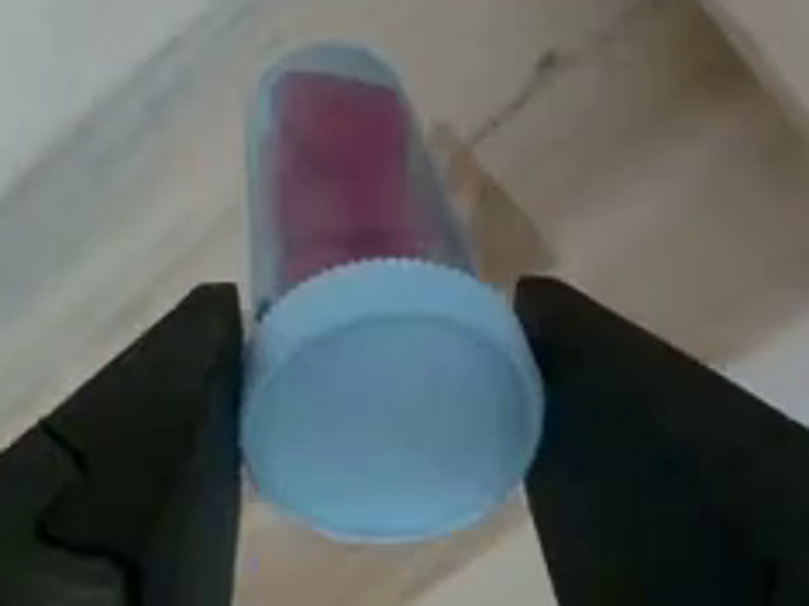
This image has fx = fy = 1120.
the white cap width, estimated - 0.02 meters
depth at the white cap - 0.09 meters
